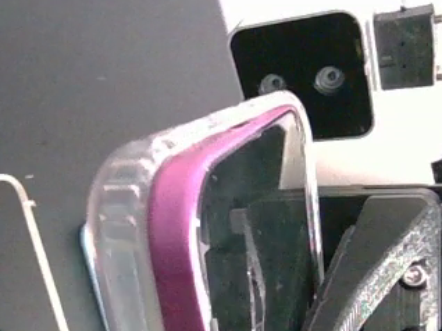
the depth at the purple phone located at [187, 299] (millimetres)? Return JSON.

{"result_mm": 71}

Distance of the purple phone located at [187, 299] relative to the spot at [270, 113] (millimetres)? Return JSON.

{"result_mm": 48}

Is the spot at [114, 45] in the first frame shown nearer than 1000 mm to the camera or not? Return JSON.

{"result": true}

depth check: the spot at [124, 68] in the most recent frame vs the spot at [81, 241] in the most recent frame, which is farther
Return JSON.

{"result": "spot at [124, 68] in the most recent frame"}

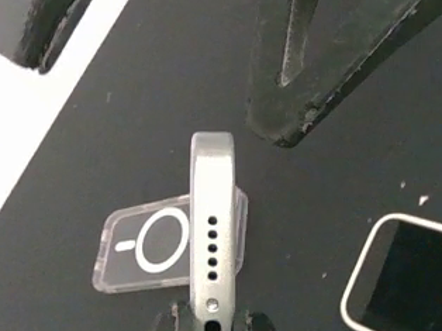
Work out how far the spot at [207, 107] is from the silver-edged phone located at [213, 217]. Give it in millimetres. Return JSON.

{"result_mm": 432}

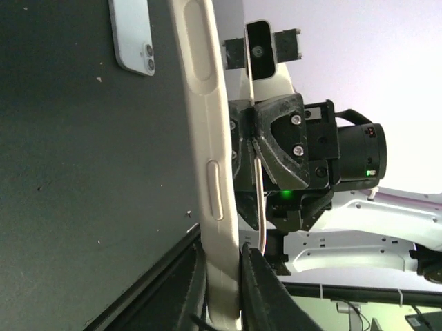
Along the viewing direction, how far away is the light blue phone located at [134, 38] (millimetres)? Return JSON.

{"result_mm": 320}

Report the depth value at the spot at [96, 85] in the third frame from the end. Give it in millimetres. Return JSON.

{"result_mm": 443}

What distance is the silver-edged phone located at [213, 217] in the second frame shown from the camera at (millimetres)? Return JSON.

{"result_mm": 92}

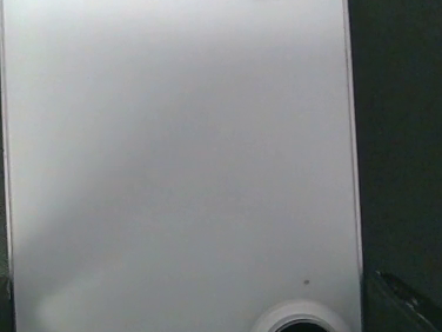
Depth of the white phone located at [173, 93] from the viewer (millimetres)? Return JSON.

{"result_mm": 93}

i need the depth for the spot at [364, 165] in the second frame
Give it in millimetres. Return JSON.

{"result_mm": 387}

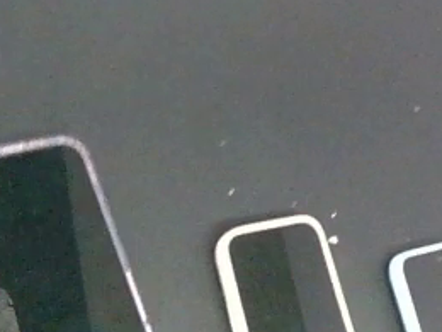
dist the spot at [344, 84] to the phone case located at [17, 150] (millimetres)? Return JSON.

{"result_mm": 245}

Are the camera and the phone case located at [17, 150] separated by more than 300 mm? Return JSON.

{"result": true}

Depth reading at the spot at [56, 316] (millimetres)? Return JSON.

{"result_mm": 354}

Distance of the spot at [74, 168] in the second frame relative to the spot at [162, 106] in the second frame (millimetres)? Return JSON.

{"result_mm": 129}

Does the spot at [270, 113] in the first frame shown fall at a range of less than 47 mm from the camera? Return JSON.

{"result": false}

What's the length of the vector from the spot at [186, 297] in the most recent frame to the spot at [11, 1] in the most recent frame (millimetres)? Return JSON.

{"result_mm": 197}

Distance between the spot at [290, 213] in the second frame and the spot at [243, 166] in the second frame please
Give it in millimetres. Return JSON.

{"result_mm": 68}

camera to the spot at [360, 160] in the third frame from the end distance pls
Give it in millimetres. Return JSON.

{"result_mm": 241}

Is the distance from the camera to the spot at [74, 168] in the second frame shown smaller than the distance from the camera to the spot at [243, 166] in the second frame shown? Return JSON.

{"result": false}

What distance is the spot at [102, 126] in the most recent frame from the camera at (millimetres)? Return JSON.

{"result_mm": 400}

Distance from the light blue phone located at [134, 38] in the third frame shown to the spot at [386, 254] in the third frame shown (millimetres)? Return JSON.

{"result_mm": 467}

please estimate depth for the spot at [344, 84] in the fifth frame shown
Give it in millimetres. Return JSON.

{"result_mm": 504}

